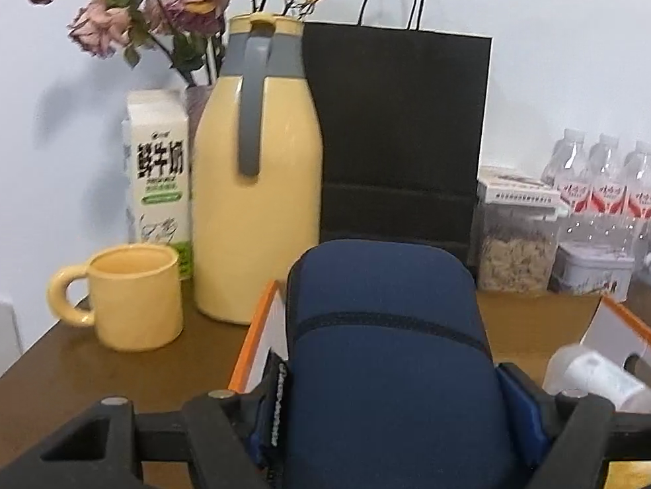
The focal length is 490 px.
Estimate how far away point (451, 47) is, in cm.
56.0
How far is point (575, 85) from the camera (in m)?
0.693
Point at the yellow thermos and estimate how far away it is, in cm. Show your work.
Location: (262, 198)
Opposite edges: (191, 166), (322, 170)
Apparent size = sqrt((322 - 191)^2 + (170 - 166)^2) = 131 px
Real size: about 13.4 cm
Distance = focal length * real size / apparent size = 490 * 13.4 / 131 = 50.1 cm
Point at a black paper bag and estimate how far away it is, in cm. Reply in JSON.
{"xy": [404, 138], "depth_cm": 59.6}
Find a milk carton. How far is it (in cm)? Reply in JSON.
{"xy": [159, 178], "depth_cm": 52.9}
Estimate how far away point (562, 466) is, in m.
0.072
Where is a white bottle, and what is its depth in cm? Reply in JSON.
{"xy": [599, 380], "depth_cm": 32.4}
